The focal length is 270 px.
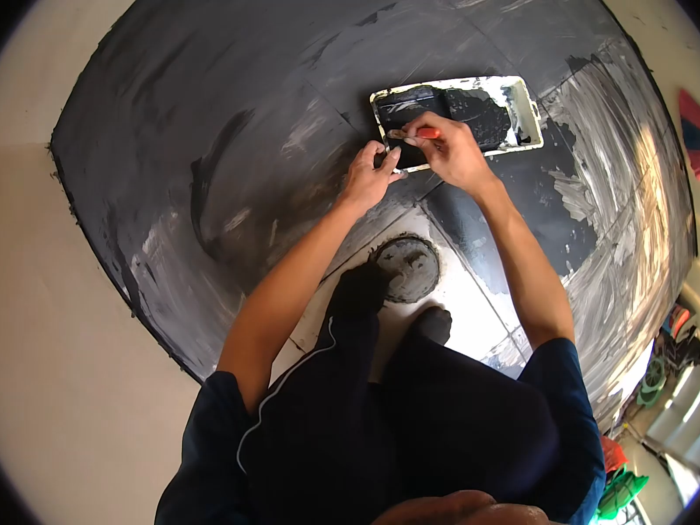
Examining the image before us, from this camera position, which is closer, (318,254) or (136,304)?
(318,254)

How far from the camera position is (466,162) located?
29.8 cm

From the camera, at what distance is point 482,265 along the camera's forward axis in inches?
20.48

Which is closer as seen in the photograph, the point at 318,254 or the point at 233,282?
the point at 318,254

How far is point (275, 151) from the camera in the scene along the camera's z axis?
0.482 metres

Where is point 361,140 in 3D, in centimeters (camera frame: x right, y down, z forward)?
(2.1, -23.1, 47.0)

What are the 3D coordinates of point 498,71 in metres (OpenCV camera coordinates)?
(0.320, -0.415, 0.405)

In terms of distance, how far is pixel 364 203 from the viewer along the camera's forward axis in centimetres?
38.2

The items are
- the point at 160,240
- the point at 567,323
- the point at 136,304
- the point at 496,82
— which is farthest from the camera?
the point at 136,304

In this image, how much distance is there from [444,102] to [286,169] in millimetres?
335

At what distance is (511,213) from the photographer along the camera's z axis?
0.970ft

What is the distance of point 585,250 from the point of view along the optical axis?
492mm

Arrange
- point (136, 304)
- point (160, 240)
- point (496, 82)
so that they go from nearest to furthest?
point (496, 82) → point (160, 240) → point (136, 304)

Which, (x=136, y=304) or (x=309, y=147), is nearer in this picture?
(x=309, y=147)

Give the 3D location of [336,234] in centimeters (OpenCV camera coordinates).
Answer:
(-1.8, -3.9, 36.7)

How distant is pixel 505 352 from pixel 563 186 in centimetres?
43.5

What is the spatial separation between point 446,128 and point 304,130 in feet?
0.955

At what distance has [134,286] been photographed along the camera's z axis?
58.7 centimetres

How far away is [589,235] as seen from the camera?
0.482 meters

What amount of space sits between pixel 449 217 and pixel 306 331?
386 mm

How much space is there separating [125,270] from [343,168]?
68.6 centimetres

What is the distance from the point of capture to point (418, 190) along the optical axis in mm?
489

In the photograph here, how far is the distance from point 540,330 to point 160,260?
0.787 meters
